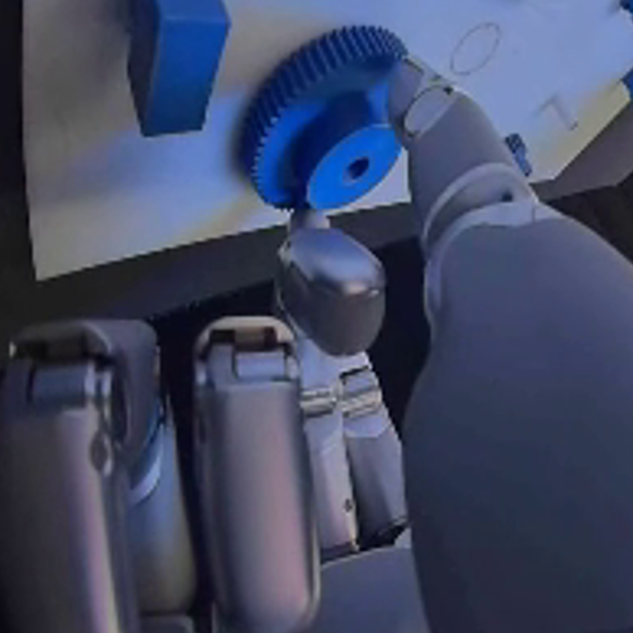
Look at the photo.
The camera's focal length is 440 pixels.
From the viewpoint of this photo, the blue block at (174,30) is 2.5 inches away.
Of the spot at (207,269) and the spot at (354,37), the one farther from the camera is the spot at (207,269).
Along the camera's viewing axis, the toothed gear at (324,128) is 4.8 inches out.
